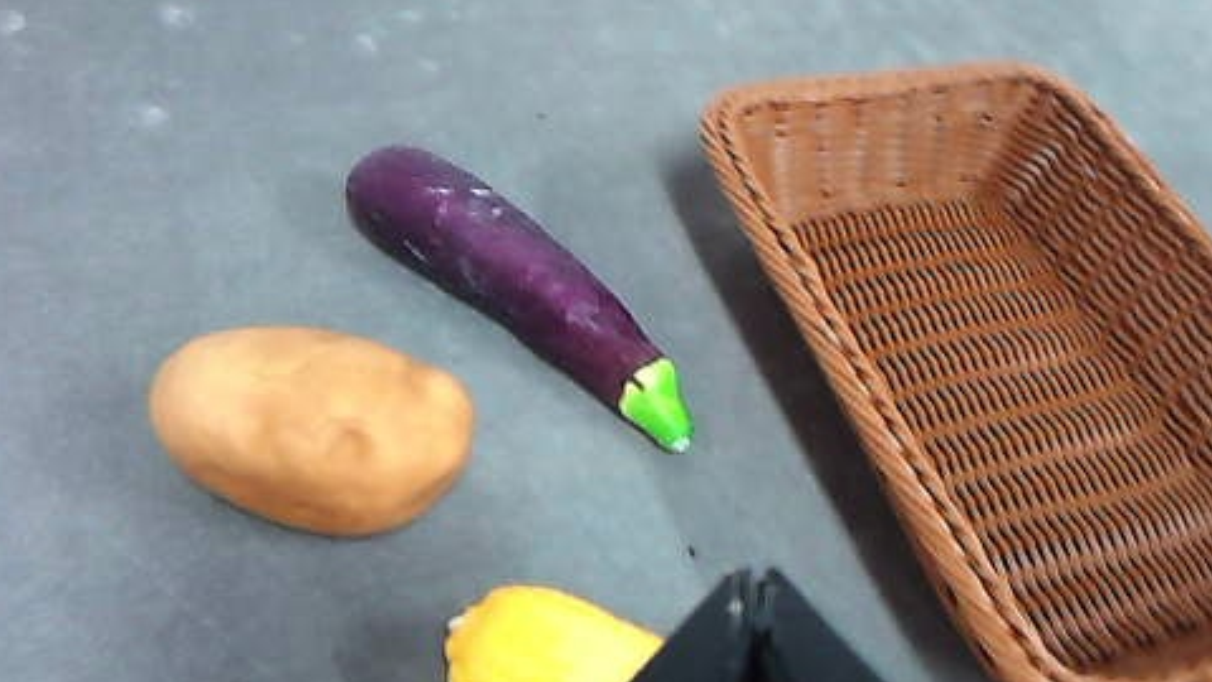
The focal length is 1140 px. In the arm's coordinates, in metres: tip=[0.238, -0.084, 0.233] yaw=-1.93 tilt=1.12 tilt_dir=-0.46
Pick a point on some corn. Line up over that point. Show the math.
Corn: pixel (546, 668)
Where the gripper would land: below the image
Error right in the image ≈ -0.022 m
Error up in the image ≈ 0.087 m
Image right, in the arm's axes = (cos(yaw), sin(yaw)) = (cos(-1.93), sin(-1.93)) = (-0.352, -0.936)
Image up, in the arm's axes = (-sin(yaw), cos(yaw)) = (0.936, -0.352)
Move = error right * image right + error up * image up = -0.022 * (-0.352, -0.936) + 0.087 * (0.936, -0.352) = (0.089, -0.010) m
Goal = tip + move = (0.238, -0.084) + (0.089, -0.010) = (0.327, -0.094) m
Distance to move = sqrt(0.089^2 + (-0.010)^2) = 0.090 m
Lined up to begin with (within 0.02 m)? 0.090 >= 0.02, so no
